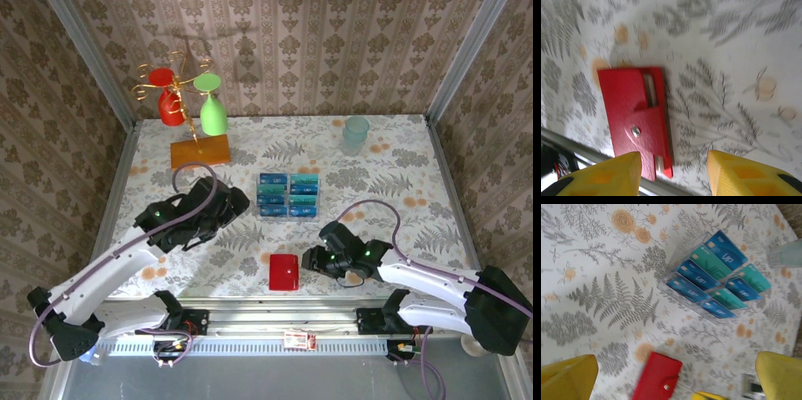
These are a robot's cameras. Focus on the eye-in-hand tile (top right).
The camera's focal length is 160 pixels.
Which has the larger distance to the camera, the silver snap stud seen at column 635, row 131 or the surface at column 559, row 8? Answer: That's the surface at column 559, row 8.
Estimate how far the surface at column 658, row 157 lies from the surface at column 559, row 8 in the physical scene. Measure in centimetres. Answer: Around 20.9 cm, point to point.
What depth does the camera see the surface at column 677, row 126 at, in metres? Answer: 0.139 m.
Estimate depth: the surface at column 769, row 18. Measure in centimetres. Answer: The surface at column 769, row 18 sits about 8.3 cm away.
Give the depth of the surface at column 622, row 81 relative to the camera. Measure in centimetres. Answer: About 13.9 cm.
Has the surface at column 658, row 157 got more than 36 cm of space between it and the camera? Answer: No
